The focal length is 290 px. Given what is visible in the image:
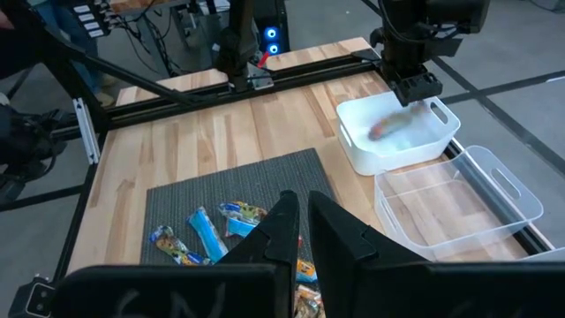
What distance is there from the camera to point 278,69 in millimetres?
826

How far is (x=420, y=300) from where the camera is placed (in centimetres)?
3.9

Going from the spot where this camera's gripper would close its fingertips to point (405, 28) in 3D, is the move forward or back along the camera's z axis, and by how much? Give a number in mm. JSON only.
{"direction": "forward", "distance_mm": 301}

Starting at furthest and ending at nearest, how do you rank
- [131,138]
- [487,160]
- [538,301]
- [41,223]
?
[41,223] → [131,138] → [487,160] → [538,301]

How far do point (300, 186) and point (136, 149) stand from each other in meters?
0.405

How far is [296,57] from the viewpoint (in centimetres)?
85.6

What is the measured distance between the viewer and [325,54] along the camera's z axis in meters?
0.851

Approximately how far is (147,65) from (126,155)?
1.401m

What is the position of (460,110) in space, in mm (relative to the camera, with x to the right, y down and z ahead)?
(1167, -299, 1848)

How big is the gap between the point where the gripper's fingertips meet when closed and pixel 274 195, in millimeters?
437

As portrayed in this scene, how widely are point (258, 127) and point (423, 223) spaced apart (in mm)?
395

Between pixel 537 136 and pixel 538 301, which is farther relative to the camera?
pixel 537 136

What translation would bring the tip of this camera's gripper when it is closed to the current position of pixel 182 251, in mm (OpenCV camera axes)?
(-169, 134, 353)

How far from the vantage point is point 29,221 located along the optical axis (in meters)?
1.612

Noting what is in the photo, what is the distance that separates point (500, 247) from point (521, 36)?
2752mm

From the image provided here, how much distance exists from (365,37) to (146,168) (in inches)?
98.91

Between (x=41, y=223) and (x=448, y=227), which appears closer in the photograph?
(x=448, y=227)

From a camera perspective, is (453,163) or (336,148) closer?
(453,163)

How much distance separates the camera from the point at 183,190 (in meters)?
0.576

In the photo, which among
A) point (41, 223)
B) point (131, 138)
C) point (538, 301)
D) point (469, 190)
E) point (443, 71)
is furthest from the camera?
point (443, 71)

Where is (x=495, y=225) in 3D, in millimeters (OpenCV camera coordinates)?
(343, 110, 453)

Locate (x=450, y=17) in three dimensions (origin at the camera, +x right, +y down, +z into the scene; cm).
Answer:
(22.0, -18.0, 36.6)

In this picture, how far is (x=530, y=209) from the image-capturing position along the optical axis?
0.404 meters

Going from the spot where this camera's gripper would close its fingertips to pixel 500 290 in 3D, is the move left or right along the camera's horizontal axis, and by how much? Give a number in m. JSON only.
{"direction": "right", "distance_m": 0.016}

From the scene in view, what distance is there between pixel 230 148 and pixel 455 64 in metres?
2.223

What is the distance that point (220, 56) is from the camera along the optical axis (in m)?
0.674

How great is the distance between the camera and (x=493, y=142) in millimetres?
1647
